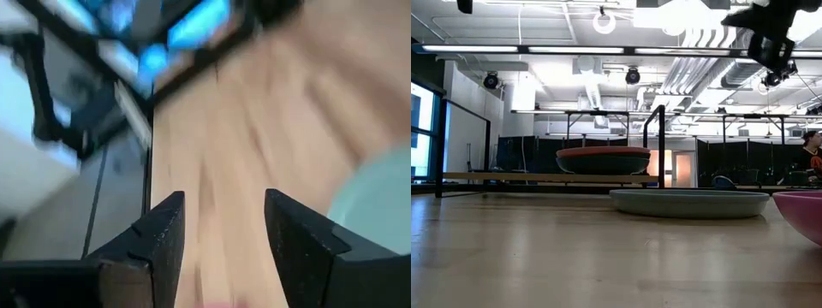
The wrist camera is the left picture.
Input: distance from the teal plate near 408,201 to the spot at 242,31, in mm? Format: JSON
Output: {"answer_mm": 493}
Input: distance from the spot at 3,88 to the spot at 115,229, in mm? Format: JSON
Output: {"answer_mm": 1708}
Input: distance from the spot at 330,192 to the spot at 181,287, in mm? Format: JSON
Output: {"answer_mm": 223}
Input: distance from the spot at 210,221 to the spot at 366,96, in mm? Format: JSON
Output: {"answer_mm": 262}
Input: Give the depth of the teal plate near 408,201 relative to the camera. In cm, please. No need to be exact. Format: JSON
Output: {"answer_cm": 26}
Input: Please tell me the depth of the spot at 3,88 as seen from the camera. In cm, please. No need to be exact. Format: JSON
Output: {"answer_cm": 245}
